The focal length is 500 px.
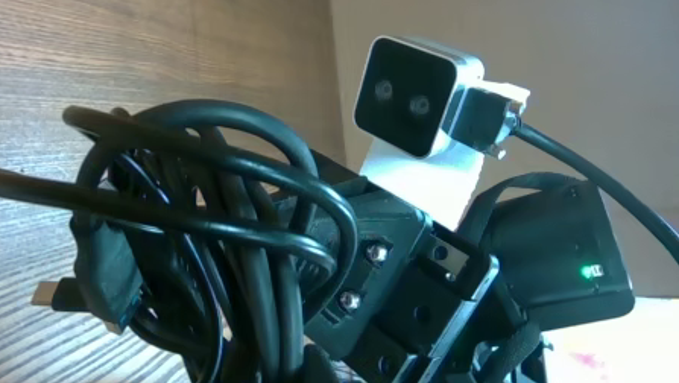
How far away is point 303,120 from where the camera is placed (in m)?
0.749

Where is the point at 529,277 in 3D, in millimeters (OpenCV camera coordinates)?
(90, 41, 246)

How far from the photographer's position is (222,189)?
0.292ft

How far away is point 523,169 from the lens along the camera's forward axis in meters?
0.845

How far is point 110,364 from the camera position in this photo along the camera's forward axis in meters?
0.352

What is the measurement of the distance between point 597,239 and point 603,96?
65.4cm

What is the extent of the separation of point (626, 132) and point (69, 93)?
77.7 cm

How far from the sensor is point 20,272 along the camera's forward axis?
0.932 feet

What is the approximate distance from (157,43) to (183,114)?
37.7 centimetres

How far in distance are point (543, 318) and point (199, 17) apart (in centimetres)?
41.7

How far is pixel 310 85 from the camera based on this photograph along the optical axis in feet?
2.579

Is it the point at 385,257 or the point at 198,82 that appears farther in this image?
the point at 198,82

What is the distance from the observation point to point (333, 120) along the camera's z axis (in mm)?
887

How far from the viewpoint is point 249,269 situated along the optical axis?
0.291ft

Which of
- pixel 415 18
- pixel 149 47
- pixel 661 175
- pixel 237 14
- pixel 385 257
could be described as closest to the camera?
pixel 385 257

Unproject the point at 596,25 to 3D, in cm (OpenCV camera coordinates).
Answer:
(38.7, -25.3, 79.0)

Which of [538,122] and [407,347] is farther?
[538,122]

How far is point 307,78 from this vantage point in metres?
0.773

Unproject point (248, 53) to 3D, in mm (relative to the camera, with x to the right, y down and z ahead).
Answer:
(-111, -167, 590)

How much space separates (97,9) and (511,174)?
0.688m

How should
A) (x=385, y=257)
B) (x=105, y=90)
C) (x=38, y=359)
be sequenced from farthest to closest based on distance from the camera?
(x=105, y=90) > (x=38, y=359) > (x=385, y=257)

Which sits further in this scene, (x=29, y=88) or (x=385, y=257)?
(x=29, y=88)

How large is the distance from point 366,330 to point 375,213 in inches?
2.03
